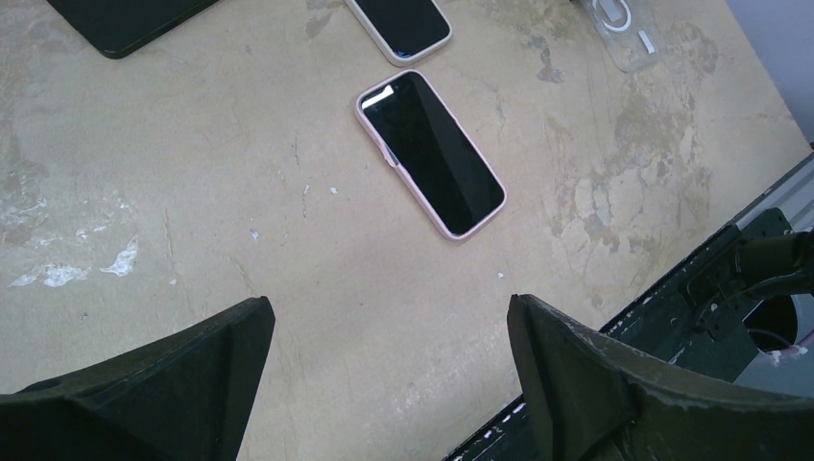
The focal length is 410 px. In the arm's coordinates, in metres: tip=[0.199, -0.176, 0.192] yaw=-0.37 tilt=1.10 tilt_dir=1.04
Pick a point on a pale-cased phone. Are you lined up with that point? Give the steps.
Pale-cased phone: at (403, 24)
Spot straight below the gripper: (331, 321)
Error right in the image: about 0.051 m
Error up in the image: about 0.269 m
Image right, in the arm's axes = (cos(yaw), sin(yaw)) = (cos(-0.37), sin(-0.37)) = (0.932, -0.362)
Image up, in the arm's axes = (-sin(yaw), cos(yaw)) = (0.362, 0.932)
Move = error right * image right + error up * image up = 0.051 * (0.932, -0.362) + 0.269 * (0.362, 0.932) = (0.145, 0.232) m
Goal = tip + move = (0.199, -0.176) + (0.145, 0.232) = (0.344, 0.056) m
Length of the move = sqrt(0.145^2 + 0.232^2) = 0.274 m
Lined up (within 0.02 m)? 0.274 >= 0.02, so no
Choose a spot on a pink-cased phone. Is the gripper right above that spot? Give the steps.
Pink-cased phone: at (430, 154)
Spot straight below the gripper: (331, 321)
Error right in the image: about 0.076 m
Error up in the image: about 0.143 m
Image right, in the arm's axes = (cos(yaw), sin(yaw)) = (cos(-0.37), sin(-0.37)) = (0.932, -0.362)
Image up, in the arm's axes = (-sin(yaw), cos(yaw)) = (0.362, 0.932)
Move = error right * image right + error up * image up = 0.076 * (0.932, -0.362) + 0.143 * (0.362, 0.932) = (0.123, 0.106) m
Goal = tip + move = (0.199, -0.176) + (0.123, 0.106) = (0.322, -0.070) m
Length of the move = sqrt(0.123^2 + 0.106^2) = 0.162 m
Lined up (within 0.02 m)? 0.162 >= 0.02, so no
